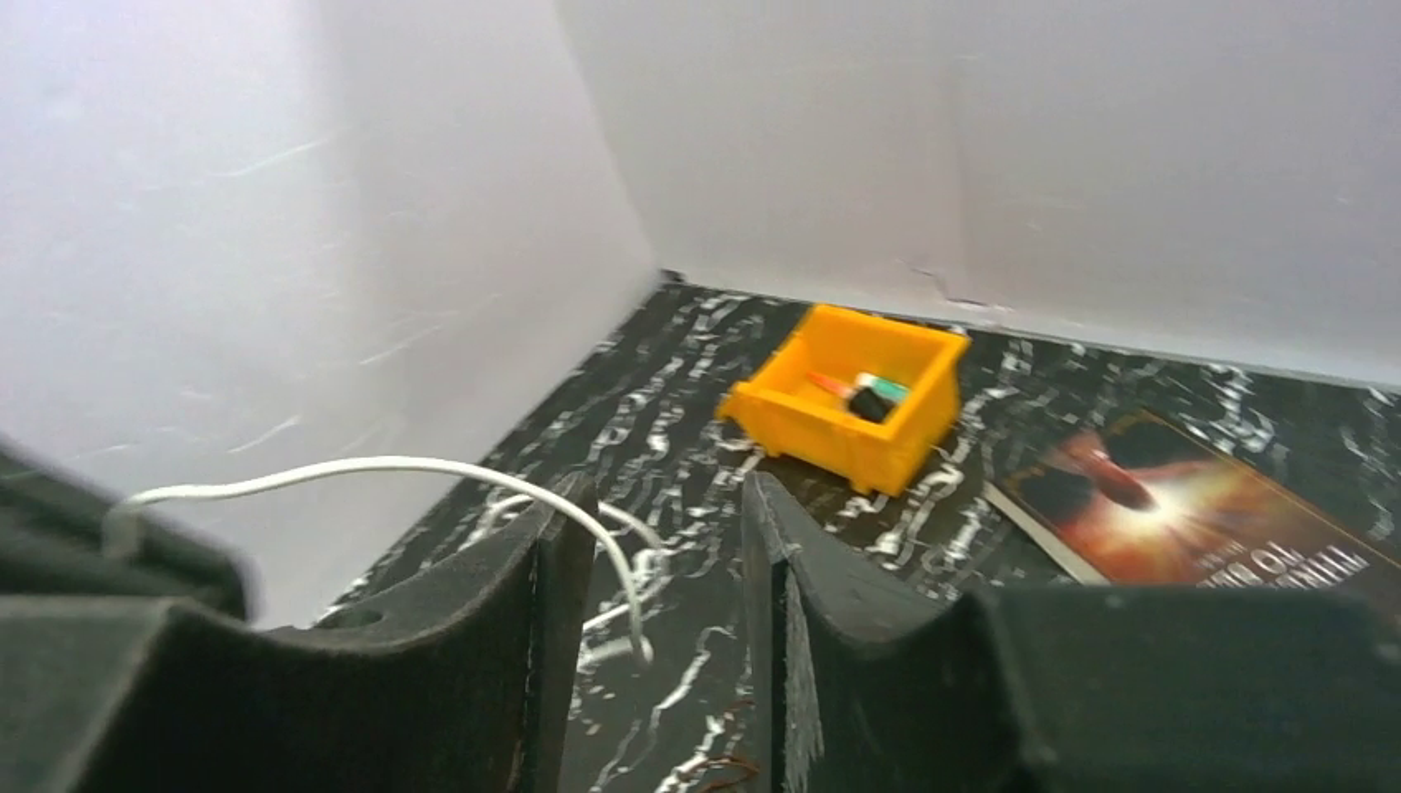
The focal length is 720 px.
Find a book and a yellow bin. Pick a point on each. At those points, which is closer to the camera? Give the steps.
Book: at (1145, 511), depth ≈ 46.7 cm
Yellow bin: at (843, 342), depth ≈ 62.9 cm
Compare the depths: 46.7 < 62.9
Answer: book
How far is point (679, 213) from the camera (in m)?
0.84
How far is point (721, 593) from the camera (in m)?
0.53
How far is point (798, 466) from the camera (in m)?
0.60
